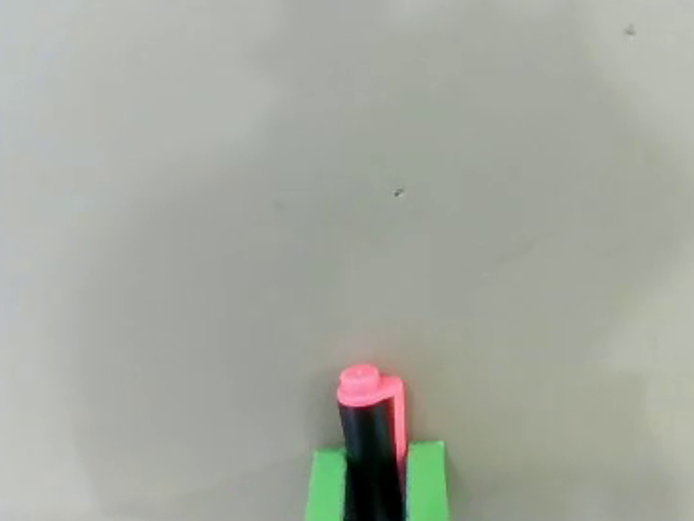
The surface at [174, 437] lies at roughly 15.6 centimetres from the camera.
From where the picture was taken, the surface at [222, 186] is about 13.7 centimetres away.
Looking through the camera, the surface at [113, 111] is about 13.4 centimetres away.
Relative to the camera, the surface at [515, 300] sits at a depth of 14.1 centimetres.
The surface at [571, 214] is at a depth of 13.5 centimetres.
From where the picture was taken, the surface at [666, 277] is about 13.7 centimetres away.
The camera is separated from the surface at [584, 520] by 15.7 centimetres.
